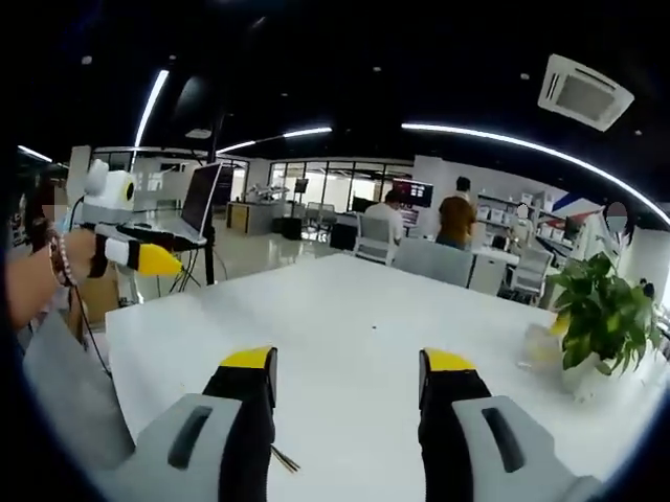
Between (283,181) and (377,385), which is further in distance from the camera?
(283,181)

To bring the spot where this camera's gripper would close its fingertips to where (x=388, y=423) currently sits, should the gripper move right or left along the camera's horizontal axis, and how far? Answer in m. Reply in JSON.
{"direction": "right", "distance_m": 0.061}

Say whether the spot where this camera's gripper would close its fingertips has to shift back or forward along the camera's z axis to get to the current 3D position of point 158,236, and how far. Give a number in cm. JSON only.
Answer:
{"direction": "forward", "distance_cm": 9.3}

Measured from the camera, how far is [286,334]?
481 millimetres

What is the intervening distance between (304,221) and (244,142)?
101.54 inches

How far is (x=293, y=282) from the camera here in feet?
2.584

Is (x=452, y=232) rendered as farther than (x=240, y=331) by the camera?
Yes

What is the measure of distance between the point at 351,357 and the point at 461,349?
0.293m

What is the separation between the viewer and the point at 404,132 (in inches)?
166.13

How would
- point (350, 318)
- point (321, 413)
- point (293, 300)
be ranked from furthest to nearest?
point (293, 300) > point (350, 318) > point (321, 413)

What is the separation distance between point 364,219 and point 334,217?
292.5cm

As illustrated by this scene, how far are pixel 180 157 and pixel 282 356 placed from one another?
6296mm

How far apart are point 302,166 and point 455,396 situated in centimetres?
582.1

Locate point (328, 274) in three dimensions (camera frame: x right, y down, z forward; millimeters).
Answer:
(-63, 83, 925)

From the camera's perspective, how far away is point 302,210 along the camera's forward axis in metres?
5.400

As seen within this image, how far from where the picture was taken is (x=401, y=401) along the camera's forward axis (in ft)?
1.045

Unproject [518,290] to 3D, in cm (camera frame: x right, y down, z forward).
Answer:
(213.5, 43.3, 204.8)

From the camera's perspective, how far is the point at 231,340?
41.3cm

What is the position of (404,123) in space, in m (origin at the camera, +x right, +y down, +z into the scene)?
(1.170, -2.498, 3.580)

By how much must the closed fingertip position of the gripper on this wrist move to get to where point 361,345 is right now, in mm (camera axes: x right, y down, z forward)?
(31, 155, 352)

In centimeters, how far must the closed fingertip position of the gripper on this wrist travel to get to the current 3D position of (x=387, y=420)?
26.2

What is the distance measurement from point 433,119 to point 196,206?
13.020ft

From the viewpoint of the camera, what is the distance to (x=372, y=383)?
1.186 feet

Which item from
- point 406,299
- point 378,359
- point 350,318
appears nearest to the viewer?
point 378,359

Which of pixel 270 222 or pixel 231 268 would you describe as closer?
pixel 231 268

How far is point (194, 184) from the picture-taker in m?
0.705

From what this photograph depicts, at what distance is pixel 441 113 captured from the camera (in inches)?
112.61
